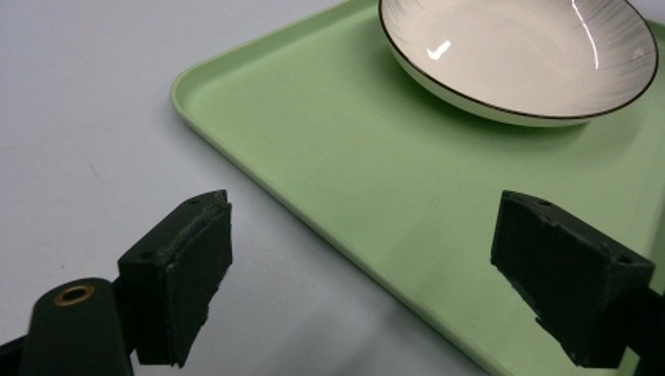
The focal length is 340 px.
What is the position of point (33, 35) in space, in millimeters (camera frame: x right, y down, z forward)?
(-226, -116, 256)

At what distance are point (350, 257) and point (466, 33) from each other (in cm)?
23.8

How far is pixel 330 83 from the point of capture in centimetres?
23.8

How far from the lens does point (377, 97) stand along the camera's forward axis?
23.2 cm

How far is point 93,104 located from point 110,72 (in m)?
0.034

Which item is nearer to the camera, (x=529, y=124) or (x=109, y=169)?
(x=109, y=169)

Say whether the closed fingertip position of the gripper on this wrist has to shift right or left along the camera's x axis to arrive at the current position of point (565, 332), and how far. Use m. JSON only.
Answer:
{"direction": "right", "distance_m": 0.042}

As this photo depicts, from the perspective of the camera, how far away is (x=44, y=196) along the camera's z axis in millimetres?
167

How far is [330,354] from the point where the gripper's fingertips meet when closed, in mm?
64

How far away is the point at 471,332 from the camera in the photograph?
0.143 metres

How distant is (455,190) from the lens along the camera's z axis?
18.8 cm

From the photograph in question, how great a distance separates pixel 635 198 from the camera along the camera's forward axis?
0.196 metres

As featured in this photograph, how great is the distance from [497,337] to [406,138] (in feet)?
0.386

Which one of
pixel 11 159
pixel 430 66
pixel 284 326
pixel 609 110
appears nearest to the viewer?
pixel 284 326

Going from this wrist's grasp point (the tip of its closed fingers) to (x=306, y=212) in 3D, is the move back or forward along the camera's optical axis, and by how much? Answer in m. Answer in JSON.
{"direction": "forward", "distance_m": 0.050}

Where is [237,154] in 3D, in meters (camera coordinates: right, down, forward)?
(-0.051, -0.018, 0.183)

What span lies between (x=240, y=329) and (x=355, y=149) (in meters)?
0.114

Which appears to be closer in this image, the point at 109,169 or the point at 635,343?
the point at 635,343

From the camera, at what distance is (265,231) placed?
6.58 inches

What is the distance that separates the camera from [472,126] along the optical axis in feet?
0.729

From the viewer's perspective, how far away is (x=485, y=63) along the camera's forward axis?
0.269m

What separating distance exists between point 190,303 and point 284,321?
0.253 ft

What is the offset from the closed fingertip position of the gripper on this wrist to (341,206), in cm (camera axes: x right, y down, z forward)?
(-0.5, 0.2, 6.3)

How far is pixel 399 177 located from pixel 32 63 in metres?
0.262

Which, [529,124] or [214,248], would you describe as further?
[529,124]

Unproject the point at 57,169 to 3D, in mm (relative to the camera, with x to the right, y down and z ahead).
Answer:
(-146, -10, 179)

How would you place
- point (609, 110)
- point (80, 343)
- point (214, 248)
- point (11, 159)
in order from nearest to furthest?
point (80, 343) < point (214, 248) < point (11, 159) < point (609, 110)
